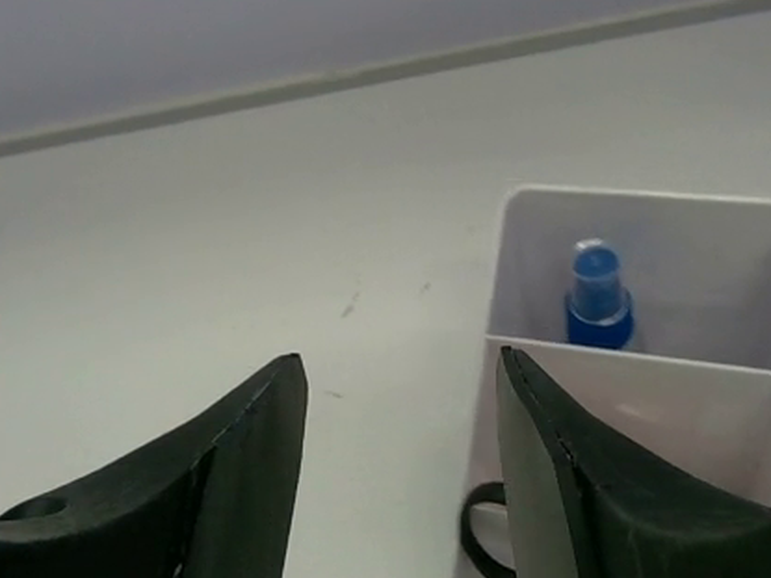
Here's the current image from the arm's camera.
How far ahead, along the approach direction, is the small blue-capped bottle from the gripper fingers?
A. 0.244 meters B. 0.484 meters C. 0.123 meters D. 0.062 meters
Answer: D.
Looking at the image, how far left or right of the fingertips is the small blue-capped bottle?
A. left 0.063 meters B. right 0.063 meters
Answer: B.
